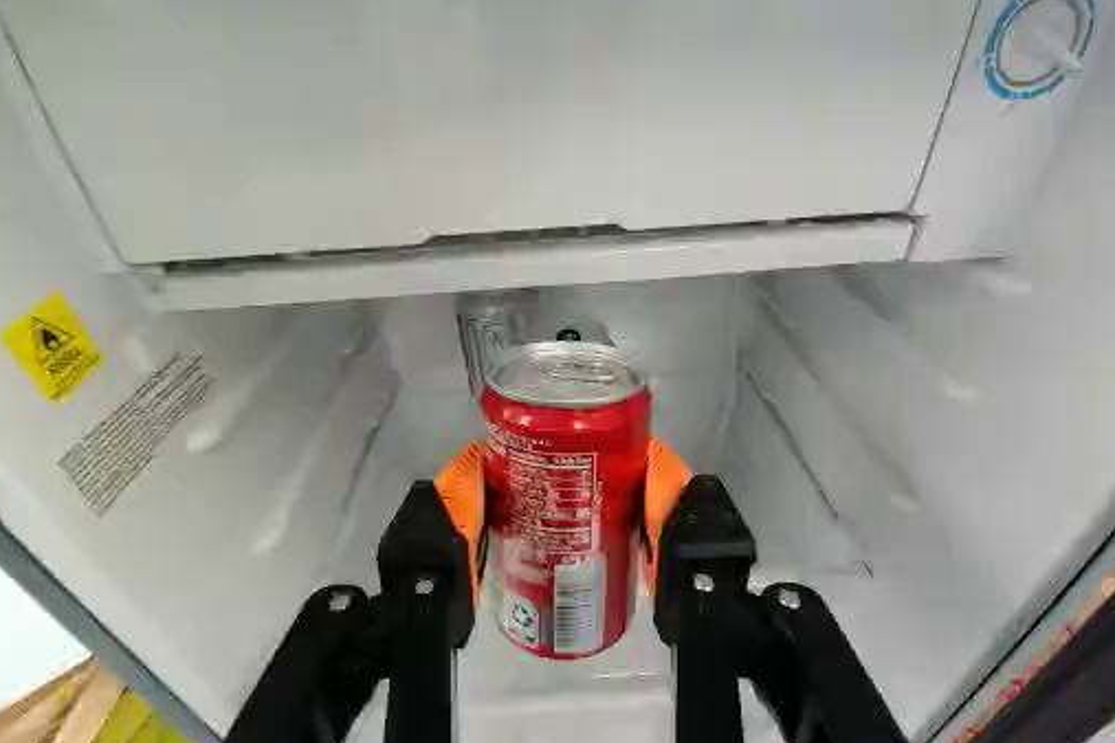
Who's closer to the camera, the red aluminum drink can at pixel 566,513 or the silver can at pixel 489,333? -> red aluminum drink can
